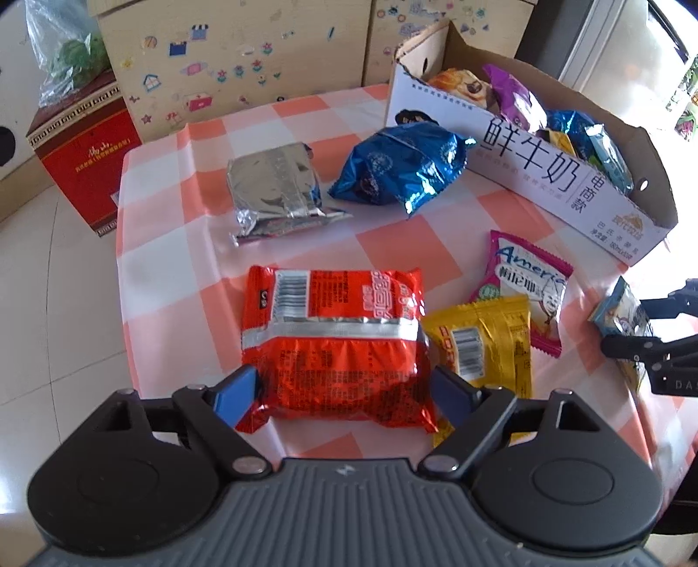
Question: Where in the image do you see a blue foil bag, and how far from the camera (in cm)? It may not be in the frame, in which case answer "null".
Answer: <402, 166>, 18.3cm

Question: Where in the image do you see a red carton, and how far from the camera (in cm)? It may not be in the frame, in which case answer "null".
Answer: <83, 161>, 37.4cm

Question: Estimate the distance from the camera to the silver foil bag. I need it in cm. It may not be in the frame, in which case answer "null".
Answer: 19.4

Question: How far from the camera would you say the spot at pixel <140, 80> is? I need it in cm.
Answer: 21.3

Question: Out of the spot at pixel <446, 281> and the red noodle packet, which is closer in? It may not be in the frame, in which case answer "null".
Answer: red noodle packet

